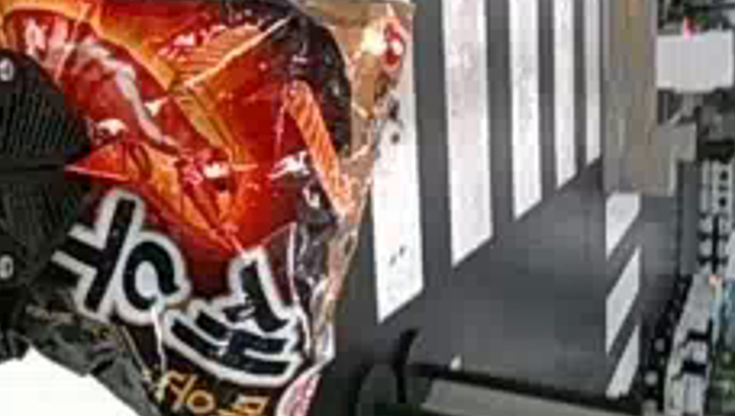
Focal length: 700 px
<question>Could you estimate how far pixel [726, 37] is from the camera (m)? Round it.</question>
<answer>7.9 meters</answer>
<question>In this picture, how far from the camera is pixel [565, 133] (m)? Round it.</question>
<answer>5.1 meters</answer>
<question>Pixel [481, 11] and pixel [62, 375]: which of them is farther from the lens?</question>
<answer>Pixel [481, 11]</answer>
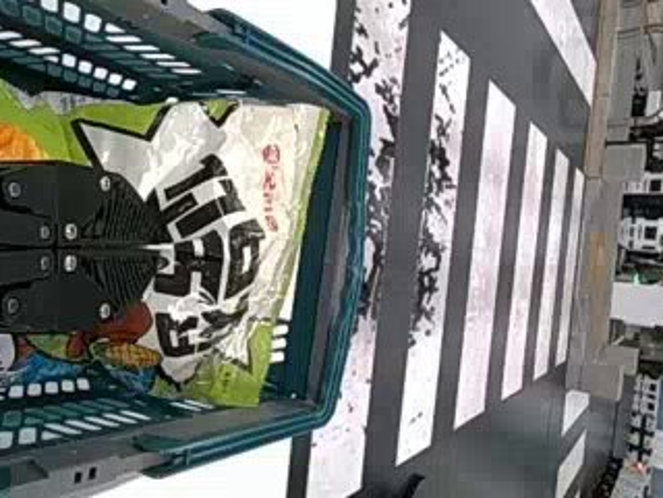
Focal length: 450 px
<question>Could you estimate how far pixel [655, 63] is from the camera (m)? Round it.</question>
<answer>8.1 meters</answer>
<question>In this picture, how far from the camera is pixel [492, 156] (m)? Round it.</question>
<answer>3.1 meters</answer>
<question>Pixel [340, 21] and pixel [523, 318]: which of them is farther from the lens?</question>
<answer>Pixel [523, 318]</answer>
